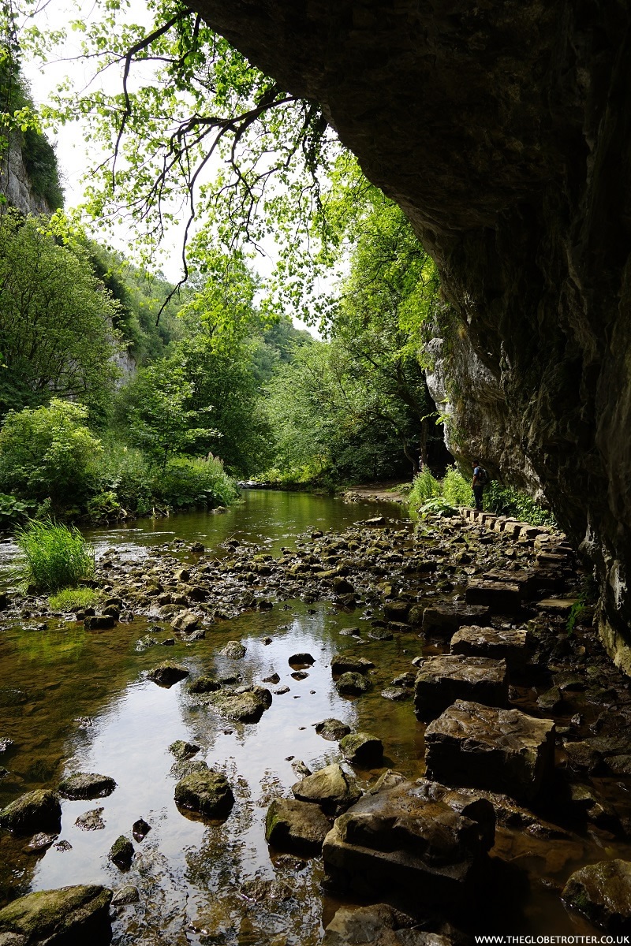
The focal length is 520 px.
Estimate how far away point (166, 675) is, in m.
4.79
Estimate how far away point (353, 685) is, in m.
4.52
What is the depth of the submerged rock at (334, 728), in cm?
382.6
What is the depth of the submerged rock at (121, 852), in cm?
260.4
